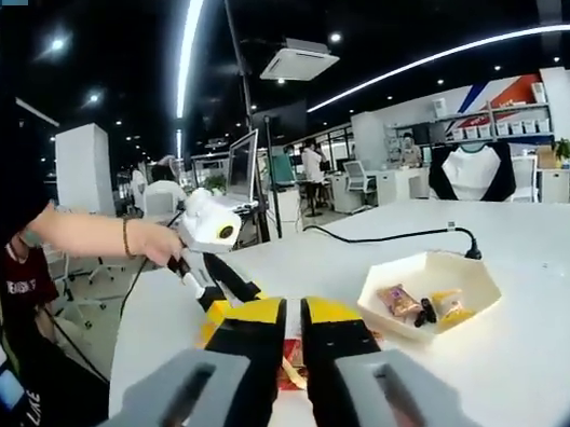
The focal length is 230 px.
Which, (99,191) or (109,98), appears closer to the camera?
(109,98)

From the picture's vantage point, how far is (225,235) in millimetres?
299

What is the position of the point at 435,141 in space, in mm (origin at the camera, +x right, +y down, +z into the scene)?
(2447, -1123, 2966)

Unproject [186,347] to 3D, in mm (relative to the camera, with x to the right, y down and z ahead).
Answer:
(-132, 182, 245)

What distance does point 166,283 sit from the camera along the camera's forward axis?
457mm

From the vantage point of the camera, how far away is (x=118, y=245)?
0.257 meters

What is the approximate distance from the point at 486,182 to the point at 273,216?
5.681 ft

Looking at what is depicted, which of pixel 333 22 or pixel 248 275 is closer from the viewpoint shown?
pixel 248 275

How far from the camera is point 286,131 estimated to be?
6.252 feet

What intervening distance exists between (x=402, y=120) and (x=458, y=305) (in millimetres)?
5572

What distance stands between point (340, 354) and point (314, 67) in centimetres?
357.6

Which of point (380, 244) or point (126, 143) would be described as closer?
point (380, 244)

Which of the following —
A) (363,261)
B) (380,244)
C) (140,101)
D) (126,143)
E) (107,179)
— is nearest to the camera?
(363,261)

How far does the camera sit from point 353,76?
3.705m

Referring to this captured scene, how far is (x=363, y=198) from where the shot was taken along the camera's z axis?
4048 mm

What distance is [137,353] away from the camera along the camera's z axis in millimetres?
218

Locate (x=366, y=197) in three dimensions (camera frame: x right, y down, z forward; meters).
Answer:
(1.472, -0.270, 3.921)

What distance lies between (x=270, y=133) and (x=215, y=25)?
5.508 ft

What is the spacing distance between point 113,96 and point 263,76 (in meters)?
2.724

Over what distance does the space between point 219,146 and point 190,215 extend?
16.520ft

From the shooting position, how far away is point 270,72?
294.1 cm

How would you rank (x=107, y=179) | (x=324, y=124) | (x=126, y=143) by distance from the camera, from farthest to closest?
(x=324, y=124) → (x=126, y=143) → (x=107, y=179)

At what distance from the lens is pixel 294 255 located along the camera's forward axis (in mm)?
562
